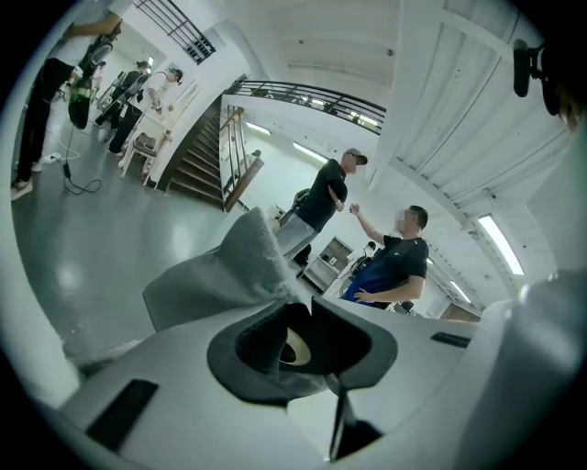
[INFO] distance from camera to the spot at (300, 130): 3.00 metres
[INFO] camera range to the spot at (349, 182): 3.41 metres
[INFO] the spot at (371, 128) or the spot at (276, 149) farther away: The spot at (276, 149)
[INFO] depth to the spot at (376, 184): 3.06 metres
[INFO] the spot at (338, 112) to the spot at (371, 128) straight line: 0.85 metres
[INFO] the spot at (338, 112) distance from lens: 2.55 metres
